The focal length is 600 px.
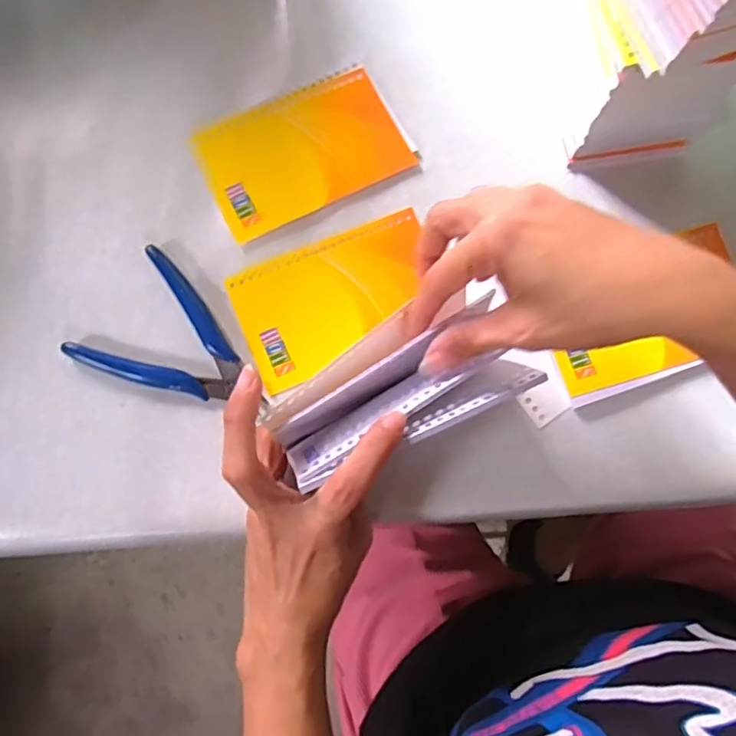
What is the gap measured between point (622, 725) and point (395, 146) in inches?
13.26

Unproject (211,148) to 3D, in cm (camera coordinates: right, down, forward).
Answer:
(-9.8, -13.7, 37.3)

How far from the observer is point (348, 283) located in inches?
14.69

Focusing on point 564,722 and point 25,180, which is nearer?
point 564,722

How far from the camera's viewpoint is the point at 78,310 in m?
0.37

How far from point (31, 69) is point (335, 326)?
28.4 cm

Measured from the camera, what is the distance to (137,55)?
0.42 m

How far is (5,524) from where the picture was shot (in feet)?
1.11

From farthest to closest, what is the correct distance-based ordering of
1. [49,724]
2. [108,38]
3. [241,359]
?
[49,724], [108,38], [241,359]

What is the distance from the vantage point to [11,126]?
0.40m

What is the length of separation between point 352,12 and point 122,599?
3.199 ft

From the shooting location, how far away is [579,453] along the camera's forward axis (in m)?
0.35

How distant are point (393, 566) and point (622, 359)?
25.1 centimetres

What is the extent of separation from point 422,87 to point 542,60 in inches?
3.12

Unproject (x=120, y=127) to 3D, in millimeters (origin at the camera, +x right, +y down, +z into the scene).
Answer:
(-166, -162, 403)

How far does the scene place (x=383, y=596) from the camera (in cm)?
48.2

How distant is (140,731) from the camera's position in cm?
100.4

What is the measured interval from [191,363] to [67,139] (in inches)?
7.13

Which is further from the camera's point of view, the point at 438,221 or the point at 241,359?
the point at 241,359

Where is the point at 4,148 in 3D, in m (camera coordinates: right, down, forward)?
(-0.240, -0.145, 0.395)

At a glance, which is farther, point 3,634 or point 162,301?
point 3,634

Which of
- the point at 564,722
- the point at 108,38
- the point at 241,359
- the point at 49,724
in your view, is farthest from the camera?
the point at 49,724

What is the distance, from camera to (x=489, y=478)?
13.84 inches
